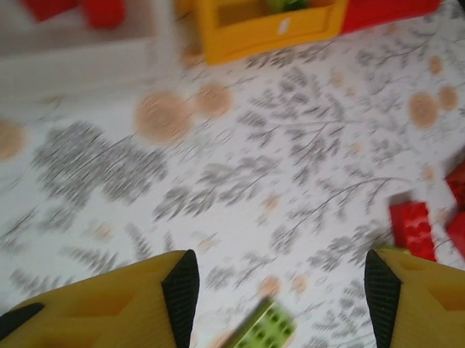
Question: How much should the claw move across and up or down to aim at the white bin at pixel 86,66?
Answer: I'd say 12.0 centimeters left and 2.6 centimeters up.

Question: tcp to the white bin at pixel 86,66 along the approach axis, how far
Answer: Approx. 13.5 centimeters.

